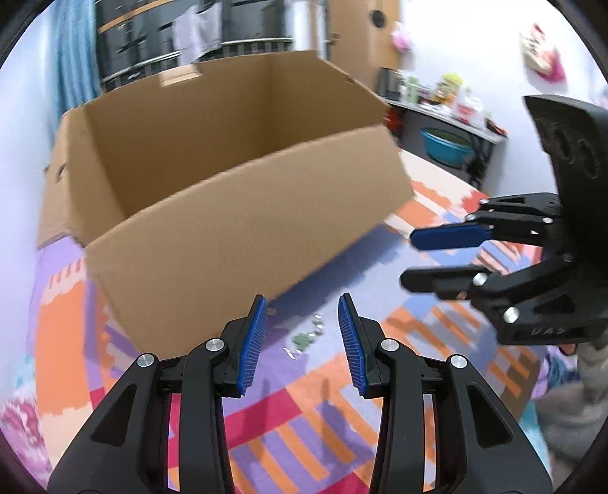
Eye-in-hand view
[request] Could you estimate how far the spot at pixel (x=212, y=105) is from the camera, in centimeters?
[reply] 26.5
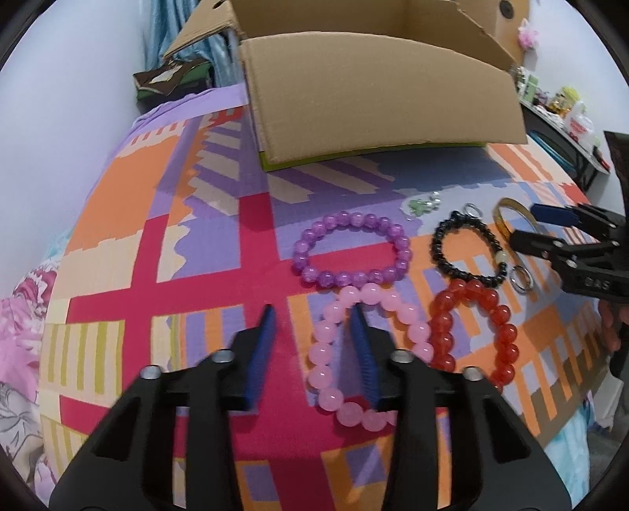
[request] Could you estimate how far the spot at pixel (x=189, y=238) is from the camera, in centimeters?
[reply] 15.1
